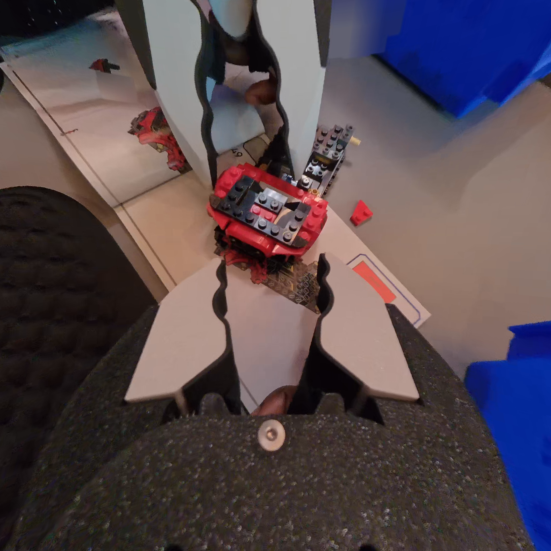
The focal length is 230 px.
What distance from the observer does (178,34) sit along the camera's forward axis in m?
0.110

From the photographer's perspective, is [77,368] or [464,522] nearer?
[464,522]

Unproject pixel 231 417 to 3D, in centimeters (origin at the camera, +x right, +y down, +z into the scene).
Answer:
(-1.0, 3.2, 5.3)

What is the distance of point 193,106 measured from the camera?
123 mm

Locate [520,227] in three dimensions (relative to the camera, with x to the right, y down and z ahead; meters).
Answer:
(0.196, -0.039, 0.185)

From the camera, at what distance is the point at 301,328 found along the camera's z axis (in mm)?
146

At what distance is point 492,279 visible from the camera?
169 mm

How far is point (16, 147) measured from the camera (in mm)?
166

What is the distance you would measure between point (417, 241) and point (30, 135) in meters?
0.297

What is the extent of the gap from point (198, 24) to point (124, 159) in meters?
0.084

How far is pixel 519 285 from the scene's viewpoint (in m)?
0.170

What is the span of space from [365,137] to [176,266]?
18.8cm

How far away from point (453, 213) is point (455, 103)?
10.1 cm

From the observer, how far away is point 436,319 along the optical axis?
157mm

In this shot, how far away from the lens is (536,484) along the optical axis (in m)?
0.087

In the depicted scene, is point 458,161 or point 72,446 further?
point 458,161

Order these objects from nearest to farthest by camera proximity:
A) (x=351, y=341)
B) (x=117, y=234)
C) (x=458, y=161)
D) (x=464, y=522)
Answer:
1. (x=464, y=522)
2. (x=351, y=341)
3. (x=117, y=234)
4. (x=458, y=161)
